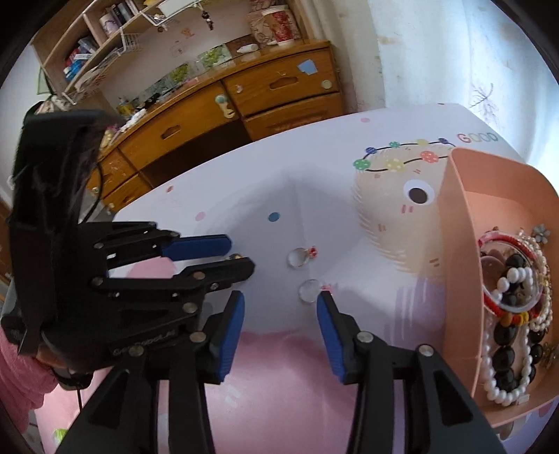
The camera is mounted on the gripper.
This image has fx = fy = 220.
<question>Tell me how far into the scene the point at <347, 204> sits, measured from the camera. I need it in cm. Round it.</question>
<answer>approx. 17 centimeters</answer>
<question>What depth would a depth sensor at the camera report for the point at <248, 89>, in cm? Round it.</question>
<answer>approx. 53 centimeters</answer>
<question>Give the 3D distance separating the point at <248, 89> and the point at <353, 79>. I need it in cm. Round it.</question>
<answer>approx. 31 centimeters</answer>
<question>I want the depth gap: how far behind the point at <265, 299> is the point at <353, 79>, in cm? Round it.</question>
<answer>approx. 28 centimeters</answer>
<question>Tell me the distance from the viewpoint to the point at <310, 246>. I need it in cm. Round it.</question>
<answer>approx. 16 centimeters</answer>
